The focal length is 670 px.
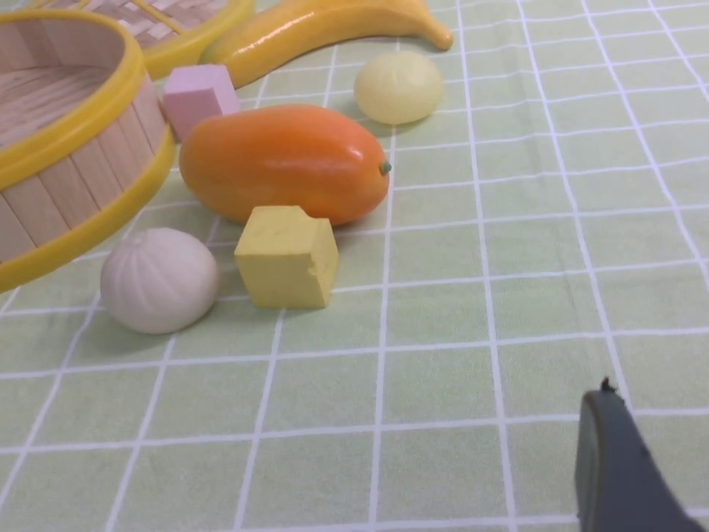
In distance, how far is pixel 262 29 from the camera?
0.488 m

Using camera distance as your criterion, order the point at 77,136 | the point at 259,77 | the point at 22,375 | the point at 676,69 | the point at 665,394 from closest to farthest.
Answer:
the point at 665,394
the point at 22,375
the point at 77,136
the point at 676,69
the point at 259,77

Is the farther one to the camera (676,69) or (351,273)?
(676,69)

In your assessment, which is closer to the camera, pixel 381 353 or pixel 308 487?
pixel 308 487

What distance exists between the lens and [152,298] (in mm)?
301

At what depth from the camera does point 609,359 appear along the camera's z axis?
0.256 m

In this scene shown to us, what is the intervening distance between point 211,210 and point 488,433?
189 mm

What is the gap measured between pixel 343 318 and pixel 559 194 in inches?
4.99

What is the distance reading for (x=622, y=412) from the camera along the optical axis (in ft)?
0.321

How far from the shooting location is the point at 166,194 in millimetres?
398

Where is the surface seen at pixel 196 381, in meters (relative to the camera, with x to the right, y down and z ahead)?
(-0.067, 0.049, 0.293)

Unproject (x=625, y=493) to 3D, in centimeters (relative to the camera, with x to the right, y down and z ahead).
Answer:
(3.4, 2.9, 8.2)

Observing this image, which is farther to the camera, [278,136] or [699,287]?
[278,136]

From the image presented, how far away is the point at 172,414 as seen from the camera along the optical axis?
28.3cm

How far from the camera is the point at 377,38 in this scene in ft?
1.684

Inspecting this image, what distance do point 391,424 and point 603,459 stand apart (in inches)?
6.82

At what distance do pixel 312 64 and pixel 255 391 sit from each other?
0.295 m

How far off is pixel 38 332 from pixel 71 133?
99 mm

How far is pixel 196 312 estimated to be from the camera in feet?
1.026

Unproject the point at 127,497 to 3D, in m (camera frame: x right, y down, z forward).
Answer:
(-0.085, 0.087, 0.260)

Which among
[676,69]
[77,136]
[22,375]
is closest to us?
[22,375]

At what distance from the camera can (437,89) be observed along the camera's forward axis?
411 mm

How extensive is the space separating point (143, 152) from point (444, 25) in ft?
0.794
